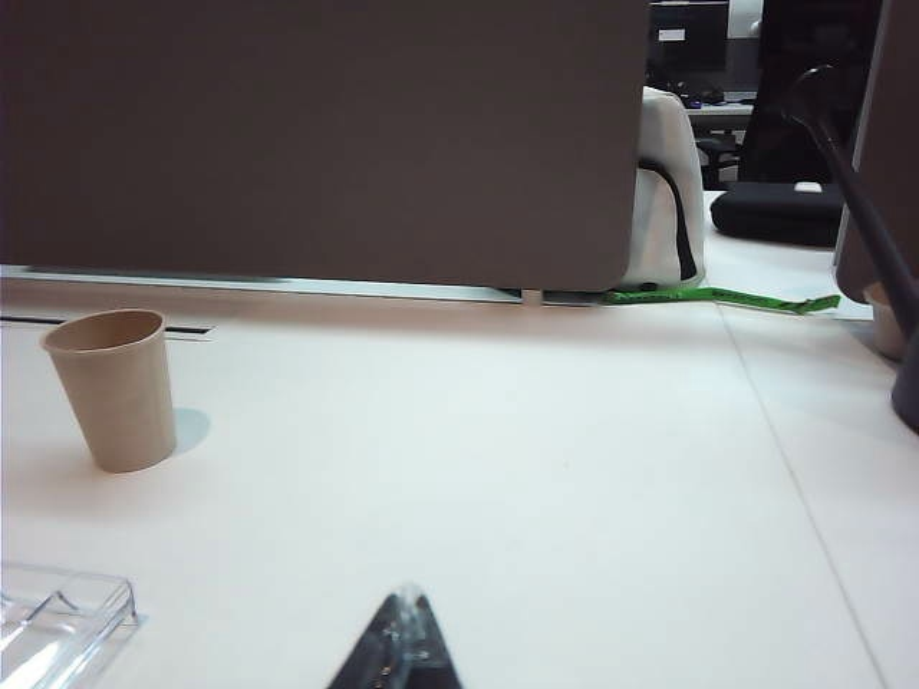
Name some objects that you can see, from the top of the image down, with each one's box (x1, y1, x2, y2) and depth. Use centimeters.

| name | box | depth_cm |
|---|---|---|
| black computer monitor | [648, 0, 729, 73] | 364.4 |
| black office chair | [712, 0, 882, 247] | 103.5 |
| dark desk divider | [0, 0, 648, 290] | 64.9 |
| black desk lamp | [784, 66, 919, 432] | 58.6 |
| white bag | [617, 88, 705, 290] | 72.3 |
| black office chair | [695, 132, 741, 191] | 330.9 |
| black case | [711, 182, 843, 247] | 93.7 |
| green strap | [602, 287, 840, 314] | 72.4 |
| brown paper cup | [42, 309, 175, 472] | 39.9 |
| clear plastic tray | [0, 563, 139, 689] | 31.3 |

